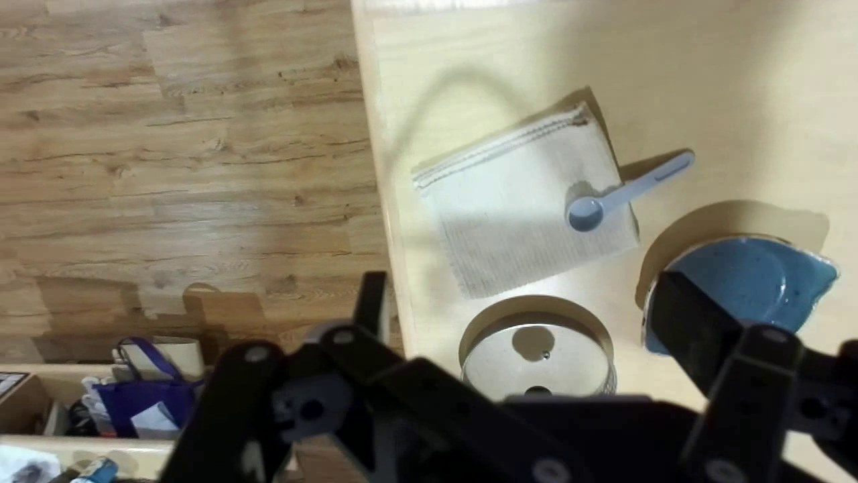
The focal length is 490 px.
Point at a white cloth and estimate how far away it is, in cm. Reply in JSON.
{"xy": [496, 192], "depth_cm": 55.8}
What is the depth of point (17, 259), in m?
1.863
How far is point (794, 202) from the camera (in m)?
0.534
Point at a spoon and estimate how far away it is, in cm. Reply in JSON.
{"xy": [588, 210], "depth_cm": 54.8}
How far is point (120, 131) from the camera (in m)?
1.548
